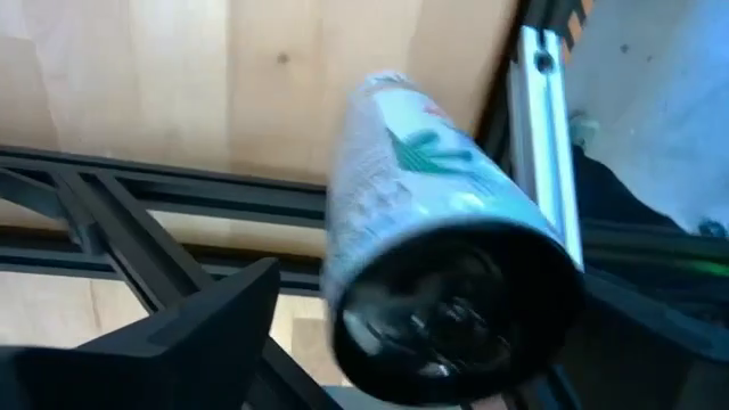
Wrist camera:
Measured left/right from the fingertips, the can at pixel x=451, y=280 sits 1.2 centimeters right.
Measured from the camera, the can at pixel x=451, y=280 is 9.5 centimeters away.
